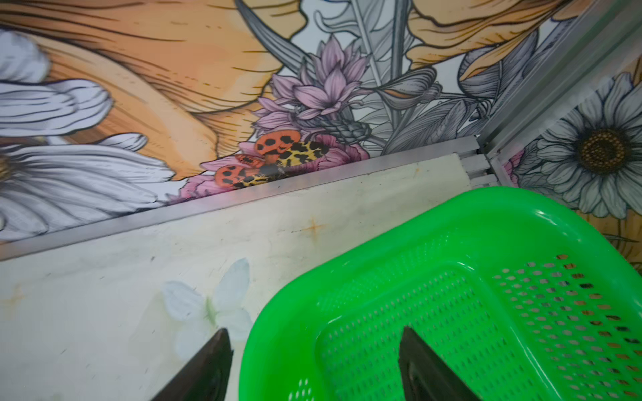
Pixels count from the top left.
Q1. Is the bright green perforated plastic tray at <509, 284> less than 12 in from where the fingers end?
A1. Yep

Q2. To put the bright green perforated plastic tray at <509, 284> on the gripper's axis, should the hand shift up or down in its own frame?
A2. Down

